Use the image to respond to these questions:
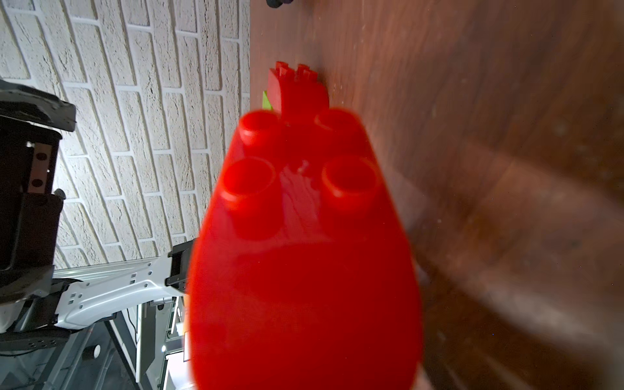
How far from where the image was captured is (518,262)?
5.0 centimetres

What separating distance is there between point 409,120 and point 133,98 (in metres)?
0.632

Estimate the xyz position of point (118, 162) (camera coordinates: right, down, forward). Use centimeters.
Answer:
(-46.3, -6.8, 55.7)

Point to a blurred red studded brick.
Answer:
[304, 236]

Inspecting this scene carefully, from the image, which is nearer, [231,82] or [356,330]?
[356,330]

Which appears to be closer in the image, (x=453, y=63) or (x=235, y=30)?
(x=453, y=63)

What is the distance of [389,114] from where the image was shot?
0.086m

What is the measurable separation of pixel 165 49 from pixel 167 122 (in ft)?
0.492

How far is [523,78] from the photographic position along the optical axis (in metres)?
0.047

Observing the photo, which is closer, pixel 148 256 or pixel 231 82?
pixel 231 82

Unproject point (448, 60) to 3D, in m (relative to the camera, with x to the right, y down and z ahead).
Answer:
(0.042, -0.034, 0.062)

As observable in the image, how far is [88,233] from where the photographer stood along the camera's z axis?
0.613m

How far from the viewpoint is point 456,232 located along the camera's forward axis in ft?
0.209

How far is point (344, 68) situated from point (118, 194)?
704mm

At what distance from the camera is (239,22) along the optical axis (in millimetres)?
508

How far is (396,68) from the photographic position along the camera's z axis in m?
0.080

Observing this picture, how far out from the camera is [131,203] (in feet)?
2.003
